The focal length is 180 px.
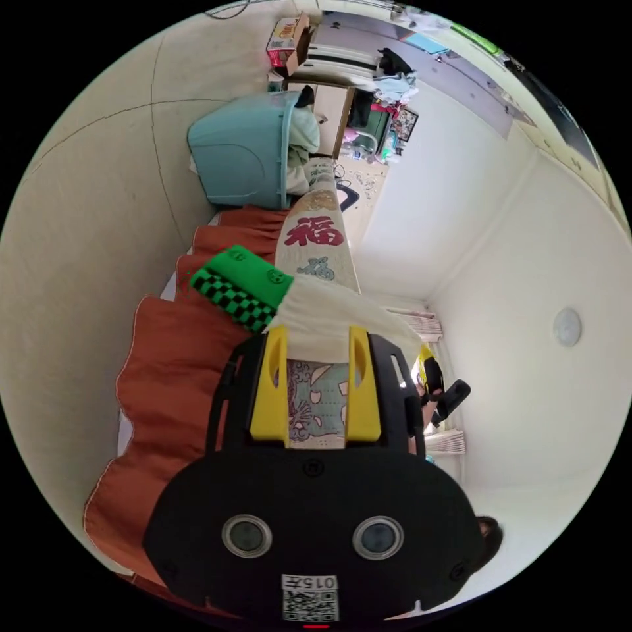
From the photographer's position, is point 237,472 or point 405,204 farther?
point 405,204

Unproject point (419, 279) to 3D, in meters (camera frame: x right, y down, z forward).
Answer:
(1.757, -0.743, 2.895)

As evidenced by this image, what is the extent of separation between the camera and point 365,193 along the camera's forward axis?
1713 millimetres

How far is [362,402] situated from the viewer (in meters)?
0.072

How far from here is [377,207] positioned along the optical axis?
6.216ft

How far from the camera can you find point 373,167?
4.686ft

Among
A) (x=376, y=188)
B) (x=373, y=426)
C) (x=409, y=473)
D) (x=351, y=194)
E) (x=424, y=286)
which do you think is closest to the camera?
(x=409, y=473)

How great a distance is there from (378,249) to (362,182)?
41.70 inches

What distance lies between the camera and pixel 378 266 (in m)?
2.713

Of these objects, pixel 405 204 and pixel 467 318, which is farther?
pixel 467 318

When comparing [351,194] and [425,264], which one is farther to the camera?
[425,264]

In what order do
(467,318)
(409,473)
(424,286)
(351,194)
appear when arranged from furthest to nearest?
1. (424,286)
2. (467,318)
3. (351,194)
4. (409,473)

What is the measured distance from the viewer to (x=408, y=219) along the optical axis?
2.019 metres

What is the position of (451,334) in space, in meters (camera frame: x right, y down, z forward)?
(2.258, 0.214, 2.657)

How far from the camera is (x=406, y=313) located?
2.944 meters

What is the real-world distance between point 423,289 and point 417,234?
4.054 feet

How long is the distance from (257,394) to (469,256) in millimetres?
3529

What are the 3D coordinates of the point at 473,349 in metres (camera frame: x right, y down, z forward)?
(2.341, 0.421, 2.208)

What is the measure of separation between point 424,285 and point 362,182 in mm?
2194

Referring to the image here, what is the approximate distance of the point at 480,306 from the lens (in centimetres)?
214.4

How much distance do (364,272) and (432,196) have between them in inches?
59.85

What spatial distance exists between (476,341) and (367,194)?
254.3cm

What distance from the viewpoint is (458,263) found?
252.1cm
